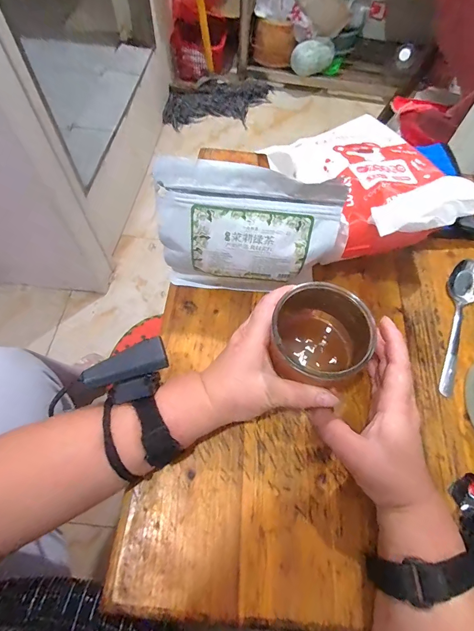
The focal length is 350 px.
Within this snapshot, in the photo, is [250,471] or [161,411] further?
[250,471]

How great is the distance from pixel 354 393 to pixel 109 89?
1321 millimetres

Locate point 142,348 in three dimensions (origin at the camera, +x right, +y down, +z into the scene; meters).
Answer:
(-0.081, 0.028, 0.301)

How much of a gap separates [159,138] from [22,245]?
2.145 feet

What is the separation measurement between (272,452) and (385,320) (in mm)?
167

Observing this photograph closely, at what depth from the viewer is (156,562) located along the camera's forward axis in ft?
0.98

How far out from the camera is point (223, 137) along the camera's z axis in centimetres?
136.2

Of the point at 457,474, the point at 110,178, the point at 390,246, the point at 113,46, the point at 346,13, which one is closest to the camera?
the point at 457,474

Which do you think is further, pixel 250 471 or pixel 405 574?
pixel 250 471

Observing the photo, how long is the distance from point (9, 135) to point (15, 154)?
0.06 metres

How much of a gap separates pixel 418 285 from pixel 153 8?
134.5 cm

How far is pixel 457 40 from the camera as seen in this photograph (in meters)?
0.72

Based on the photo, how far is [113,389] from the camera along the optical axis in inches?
11.52

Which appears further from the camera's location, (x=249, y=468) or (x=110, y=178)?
(x=110, y=178)

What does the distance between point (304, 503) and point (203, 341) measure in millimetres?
188

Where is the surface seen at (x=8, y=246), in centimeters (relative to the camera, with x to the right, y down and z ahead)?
(-72.7, -22.3, 111.0)

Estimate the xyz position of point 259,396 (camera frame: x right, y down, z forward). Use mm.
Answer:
(19, 70, 299)

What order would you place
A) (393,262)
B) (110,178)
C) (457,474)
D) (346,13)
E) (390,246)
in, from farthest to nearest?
(346,13) > (110,178) > (393,262) > (390,246) > (457,474)

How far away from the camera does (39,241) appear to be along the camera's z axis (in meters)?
1.18

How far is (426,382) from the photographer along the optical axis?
38.0cm

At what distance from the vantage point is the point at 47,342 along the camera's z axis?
37.31 inches

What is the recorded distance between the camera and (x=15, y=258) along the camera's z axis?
114.6 cm

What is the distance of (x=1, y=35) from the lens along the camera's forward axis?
1.778 ft
